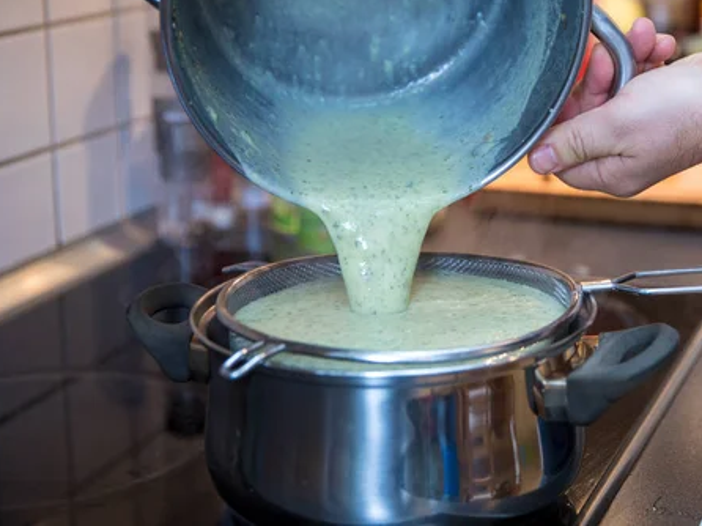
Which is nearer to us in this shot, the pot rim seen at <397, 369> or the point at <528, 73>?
The pot rim seen at <397, 369>, by the look of it.
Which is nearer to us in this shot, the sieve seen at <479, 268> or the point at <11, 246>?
The sieve seen at <479, 268>, by the look of it.
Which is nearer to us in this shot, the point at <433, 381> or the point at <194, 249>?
The point at <433, 381>, by the look of it.
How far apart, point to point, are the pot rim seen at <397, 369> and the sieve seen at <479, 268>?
Looks like 0.7 ft.
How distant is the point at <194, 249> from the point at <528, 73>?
Roughly 1.6 ft.
